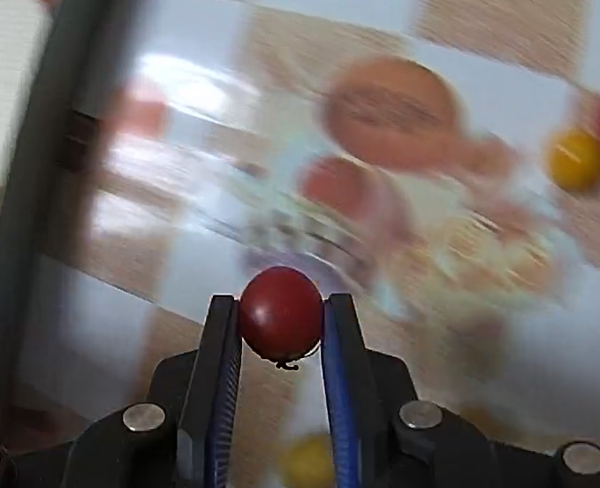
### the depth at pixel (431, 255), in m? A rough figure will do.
0.19

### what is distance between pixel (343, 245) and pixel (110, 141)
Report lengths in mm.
107

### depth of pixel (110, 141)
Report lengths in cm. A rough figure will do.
22

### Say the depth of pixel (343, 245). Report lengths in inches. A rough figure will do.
8

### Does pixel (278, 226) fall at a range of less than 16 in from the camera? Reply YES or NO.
YES

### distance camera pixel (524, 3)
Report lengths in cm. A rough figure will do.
18

